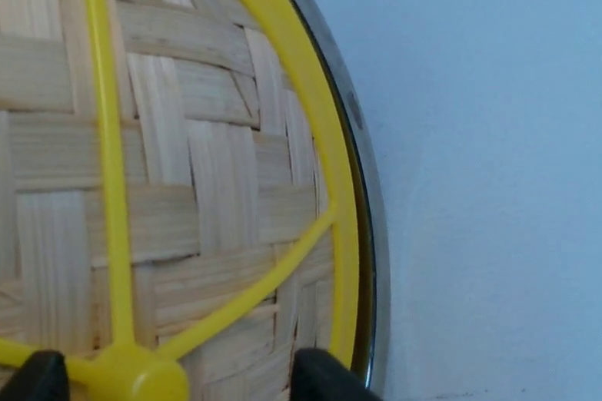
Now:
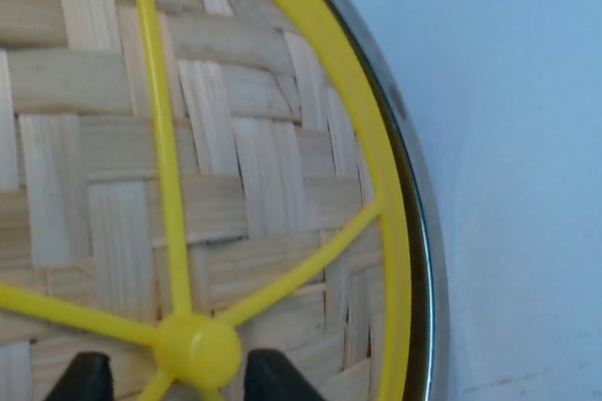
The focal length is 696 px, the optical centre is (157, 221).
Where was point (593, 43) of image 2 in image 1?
[578, 87]
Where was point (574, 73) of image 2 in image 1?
[556, 116]
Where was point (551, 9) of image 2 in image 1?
[537, 45]
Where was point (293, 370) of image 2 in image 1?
on the gripper
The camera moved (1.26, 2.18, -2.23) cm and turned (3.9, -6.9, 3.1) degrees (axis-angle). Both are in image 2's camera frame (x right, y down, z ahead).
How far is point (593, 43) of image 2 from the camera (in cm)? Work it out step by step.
Same point in image 1: (578, 87)
Lens distortion: small
Corrected for the turn = (578, 87) rotated by (-3.9, 6.9, -3.1) degrees = (688, 100)
Parallax in x = 688 − 593 = 95 px
Pixels from centre = 688 − 157 = 531 px
Depth = (focal length × move right − pixels from centre × move ahead) ÷ parallax = (696 × 1.26 − 531 × (-2.23)) ÷ 95 = (876.96 − (-1184.13)) ÷ 95 = 2061.09 ÷ 95 = 21.7 cm
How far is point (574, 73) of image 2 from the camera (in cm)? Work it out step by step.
Same point in image 1: (556, 116)
Lens distortion: small
Corrected for the turn = (556, 116) rotated by (-3.9, 6.9, -3.1) degrees = (666, 132)
Parallax in x = 666 − 574 = 92 px
Pixels from centre = 666 − 157 = 509 px
Depth = (focal length × move right − pixels from centre × move ahead) ÷ parallax = (696 × 1.26 − 509 × (-2.23)) ÷ 92 = (876.96 − (-1135.07)) ÷ 92 = 2012.03 ÷ 92 = 21.9 cm
